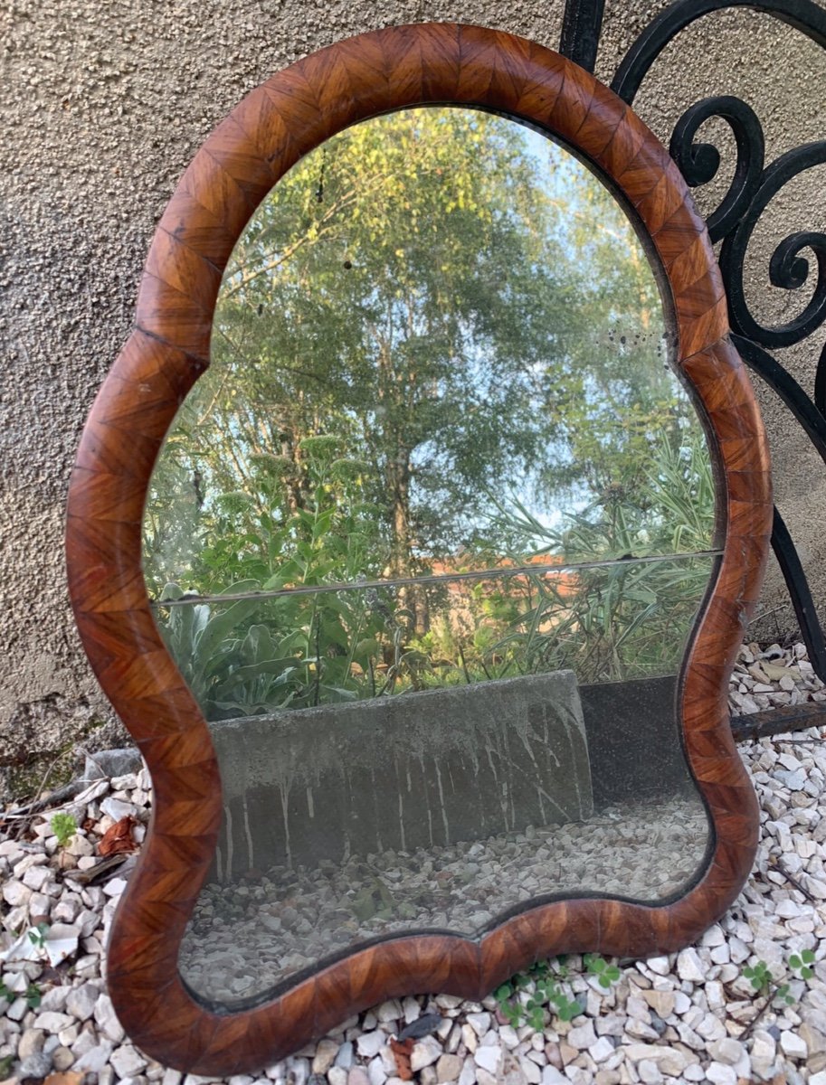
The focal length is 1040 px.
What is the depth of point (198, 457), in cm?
70.9
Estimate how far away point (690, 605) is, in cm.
81.7
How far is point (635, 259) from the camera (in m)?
0.775
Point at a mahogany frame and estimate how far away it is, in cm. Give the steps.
Location: (150, 419)
Edges: (294, 1049), (454, 32)
Size in the image = sqrt((454 - 294)^2 + (1049 - 32)^2) = 1030 px
True size ≈ 70.0 cm
Distance from the camera = focal length * true size / size in the image = 1040 * 70.0 / 1030 = 70.7 cm
